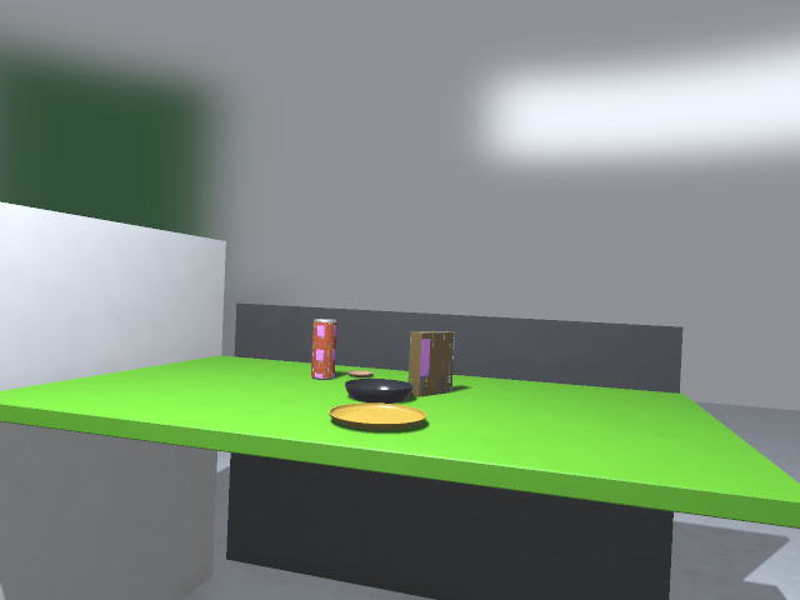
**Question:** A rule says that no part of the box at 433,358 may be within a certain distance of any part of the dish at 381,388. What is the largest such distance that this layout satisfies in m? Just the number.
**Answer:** 0.010

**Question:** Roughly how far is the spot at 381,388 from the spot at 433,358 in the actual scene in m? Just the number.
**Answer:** 0.119

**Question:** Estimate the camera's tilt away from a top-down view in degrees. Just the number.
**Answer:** 89

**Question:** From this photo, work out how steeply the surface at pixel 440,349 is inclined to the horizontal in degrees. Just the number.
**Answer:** 90

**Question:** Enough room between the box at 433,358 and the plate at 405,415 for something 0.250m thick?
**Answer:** No.

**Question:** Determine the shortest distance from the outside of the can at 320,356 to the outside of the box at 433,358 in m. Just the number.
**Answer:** 0.222

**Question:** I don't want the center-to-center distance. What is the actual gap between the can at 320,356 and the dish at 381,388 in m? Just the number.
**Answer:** 0.158

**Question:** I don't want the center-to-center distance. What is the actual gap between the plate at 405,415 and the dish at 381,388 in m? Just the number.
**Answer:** 0.061

